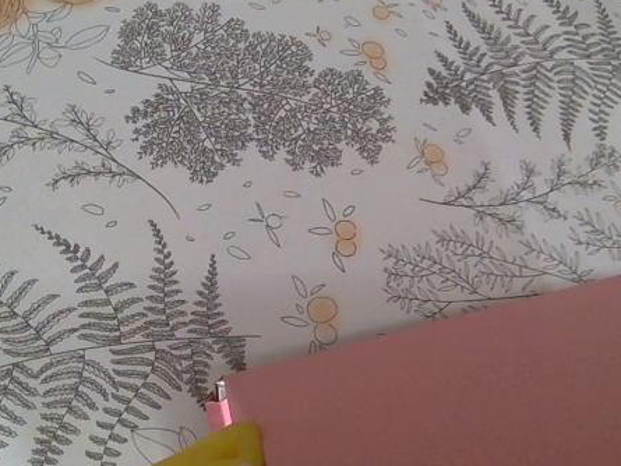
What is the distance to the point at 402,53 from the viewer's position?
10.97 inches

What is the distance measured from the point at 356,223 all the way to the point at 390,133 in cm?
5.0

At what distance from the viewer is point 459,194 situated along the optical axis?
0.261 meters

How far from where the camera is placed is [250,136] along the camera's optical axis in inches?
9.43

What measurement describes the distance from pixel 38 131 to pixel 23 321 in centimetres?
7.7

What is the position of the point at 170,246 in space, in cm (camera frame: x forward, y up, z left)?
(21.4, -0.5, 5.6)

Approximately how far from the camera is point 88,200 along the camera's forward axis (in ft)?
0.690

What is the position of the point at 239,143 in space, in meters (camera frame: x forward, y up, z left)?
(0.237, 0.039, 0.031)

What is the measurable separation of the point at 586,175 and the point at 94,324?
0.247 meters

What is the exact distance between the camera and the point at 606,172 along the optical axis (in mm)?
292

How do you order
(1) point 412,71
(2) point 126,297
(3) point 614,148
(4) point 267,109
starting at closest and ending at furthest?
(2) point 126,297
(4) point 267,109
(1) point 412,71
(3) point 614,148

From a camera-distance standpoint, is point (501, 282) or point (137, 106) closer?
point (137, 106)

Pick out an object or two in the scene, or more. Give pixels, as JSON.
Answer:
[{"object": "paper box", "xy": [487, 436]}]

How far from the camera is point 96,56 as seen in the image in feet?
0.758

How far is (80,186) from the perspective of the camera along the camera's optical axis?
211mm

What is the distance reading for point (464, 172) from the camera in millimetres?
266

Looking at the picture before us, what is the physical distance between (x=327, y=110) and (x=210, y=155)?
6.1 centimetres

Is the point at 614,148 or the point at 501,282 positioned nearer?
the point at 501,282
